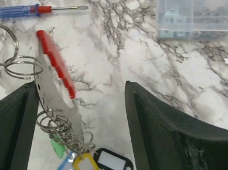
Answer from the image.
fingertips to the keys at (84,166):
15 centimeters
